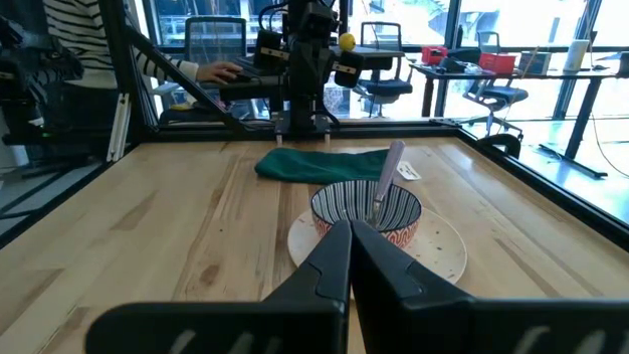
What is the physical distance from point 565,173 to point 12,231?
3.40 meters

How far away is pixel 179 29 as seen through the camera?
3402mm

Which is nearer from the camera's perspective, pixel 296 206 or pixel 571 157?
pixel 296 206

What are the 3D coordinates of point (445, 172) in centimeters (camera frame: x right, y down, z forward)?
(23.6, -0.8, 58.1)

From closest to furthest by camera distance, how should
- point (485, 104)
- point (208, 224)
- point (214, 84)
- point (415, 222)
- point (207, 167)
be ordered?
1. point (415, 222)
2. point (208, 224)
3. point (207, 167)
4. point (214, 84)
5. point (485, 104)

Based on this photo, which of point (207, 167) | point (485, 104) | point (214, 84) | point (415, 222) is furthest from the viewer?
point (485, 104)

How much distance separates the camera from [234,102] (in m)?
1.11

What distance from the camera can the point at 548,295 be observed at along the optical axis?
316 millimetres

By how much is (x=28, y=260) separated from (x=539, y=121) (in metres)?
4.32

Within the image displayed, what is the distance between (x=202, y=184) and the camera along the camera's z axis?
0.54 m

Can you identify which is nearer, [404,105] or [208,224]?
[208,224]

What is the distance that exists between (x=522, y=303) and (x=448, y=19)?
4055 millimetres

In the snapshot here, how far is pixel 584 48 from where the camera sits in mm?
2455

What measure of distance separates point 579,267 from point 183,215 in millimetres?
487

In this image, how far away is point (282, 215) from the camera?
451 mm

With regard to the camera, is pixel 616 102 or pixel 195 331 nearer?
pixel 195 331

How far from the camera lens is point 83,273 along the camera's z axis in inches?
13.58

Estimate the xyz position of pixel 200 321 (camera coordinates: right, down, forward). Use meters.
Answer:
(-0.012, 0.016, 0.035)

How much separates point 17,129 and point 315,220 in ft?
2.00

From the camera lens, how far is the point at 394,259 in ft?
0.24

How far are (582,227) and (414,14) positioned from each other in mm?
3569

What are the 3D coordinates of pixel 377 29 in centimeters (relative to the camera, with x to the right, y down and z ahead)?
(66.9, -156.8, 345.1)

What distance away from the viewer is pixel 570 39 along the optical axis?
139.48 inches
